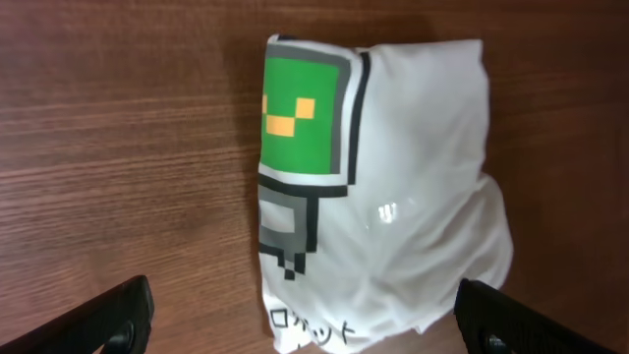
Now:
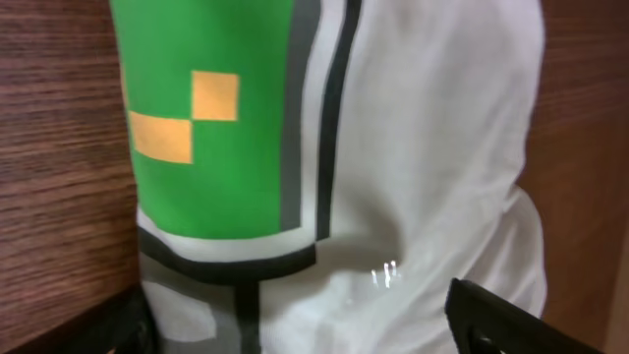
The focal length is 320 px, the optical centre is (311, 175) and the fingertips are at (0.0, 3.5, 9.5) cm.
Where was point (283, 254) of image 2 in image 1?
[330, 185]
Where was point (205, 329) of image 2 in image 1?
[289, 224]
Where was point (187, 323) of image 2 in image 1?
[281, 220]
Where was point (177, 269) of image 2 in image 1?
[277, 190]
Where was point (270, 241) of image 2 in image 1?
[324, 177]
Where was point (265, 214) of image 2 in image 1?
[322, 164]
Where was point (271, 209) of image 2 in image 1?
[326, 162]
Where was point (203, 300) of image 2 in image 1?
[290, 207]
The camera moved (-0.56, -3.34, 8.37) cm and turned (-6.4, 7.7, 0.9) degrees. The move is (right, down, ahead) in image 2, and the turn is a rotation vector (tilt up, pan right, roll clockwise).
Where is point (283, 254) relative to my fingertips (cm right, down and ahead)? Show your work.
In image 1: (330, 185)
Lens distortion: small
Corrected for the turn = (330, 185) rotated by (6.4, -7.7, -0.9) degrees = (287, 149)
Parallax in y = 149 − 254 = -105 px
Pixels from centre = 149 − 175 = -26 px
Depth = (focal length × move down − pixels from centre × move ahead) / parallax = (320 × (-3.34) − (-26) × 8.37) / (-105) = (-1068.8 − (-217.62)) / (-105) = -851.18 / (-105) = 8.1 cm
Right of the camera = (x − centre x) × depth / focal length = (283 − 311) × 8.1 / 320 = -0.7 cm
Down from the camera = (y − centre y) × depth / focal length = (254 − 175) × 8.1 / 320 = 2.0 cm
From the fingertips = (right, down, depth) − fingertips = (-0.7, 2.0, 8.1) − (0.0, 3.5, 9.5) = (-0.7, -1.5, -1.4) cm
Between the fingers? no
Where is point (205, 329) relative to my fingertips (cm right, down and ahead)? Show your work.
In image 1: (289, 224)
Lens distortion: small
Corrected for the turn = (289, 224) rotated by (6.4, -7.7, -0.9) degrees = (246, 189)
Parallax in y = 189 − 329 = -140 px
Pixels from centre = 189 − 175 = 14 px
Depth = (focal length × move down − pixels from centre × move ahead) / parallax = (320 × (-3.34) − 14 × 8.37) / (-140) = (-1068.8 − 117.18) / (-140) = -1185.98 / (-140) = 8.5 cm
Right of the camera = (x − centre x) × depth / focal length = (205 − 311) × 8.5 / 320 = -2.8 cm
Down from the camera = (y − centre y) × depth / focal length = (329 − 175) × 8.5 / 320 = 4.1 cm
From the fingertips = (right, down, depth) − fingertips = (-2.8, 4.1, 8.5) − (0.0, 3.5, 9.5) = (-2.8, 0.6, -1.0) cm
Between the fingers? maybe
